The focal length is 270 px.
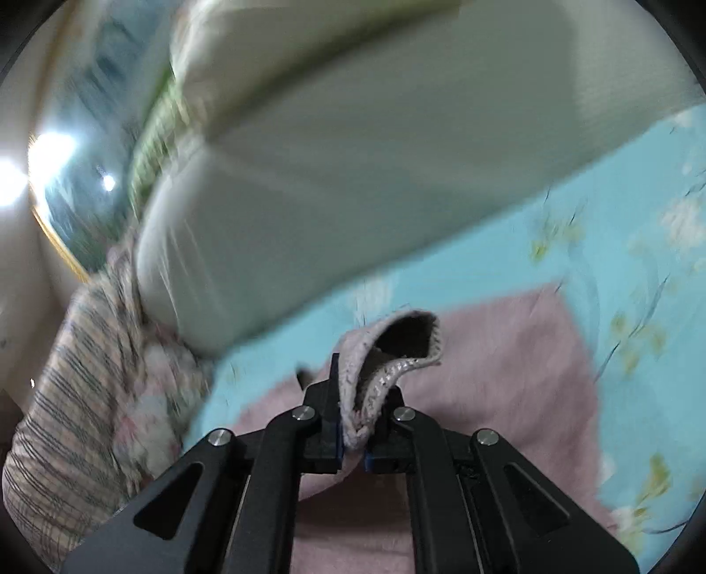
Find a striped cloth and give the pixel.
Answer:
[66,397]

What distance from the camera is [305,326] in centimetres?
38.4

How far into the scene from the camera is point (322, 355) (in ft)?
1.08

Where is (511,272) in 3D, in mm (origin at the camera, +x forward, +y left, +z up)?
(210, -144, 17)

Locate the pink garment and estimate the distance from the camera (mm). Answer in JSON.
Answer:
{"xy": [507, 375], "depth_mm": 169}

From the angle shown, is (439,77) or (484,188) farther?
(484,188)

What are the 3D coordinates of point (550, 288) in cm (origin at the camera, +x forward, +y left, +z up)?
(17.1, -15.8, 0.2)

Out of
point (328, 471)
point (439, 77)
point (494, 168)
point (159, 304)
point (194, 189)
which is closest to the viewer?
point (328, 471)

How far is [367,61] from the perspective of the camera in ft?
0.66

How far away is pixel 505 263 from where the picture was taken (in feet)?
0.72

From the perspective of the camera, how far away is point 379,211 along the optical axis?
1.001 ft

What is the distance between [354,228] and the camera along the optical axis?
1.066 feet

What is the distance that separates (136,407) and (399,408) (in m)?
0.71

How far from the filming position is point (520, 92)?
0.18 metres

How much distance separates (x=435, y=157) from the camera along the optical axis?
0.835 feet

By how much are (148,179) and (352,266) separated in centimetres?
45.7

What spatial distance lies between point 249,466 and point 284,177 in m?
0.30

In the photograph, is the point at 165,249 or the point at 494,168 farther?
the point at 165,249

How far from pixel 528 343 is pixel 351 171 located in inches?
9.61
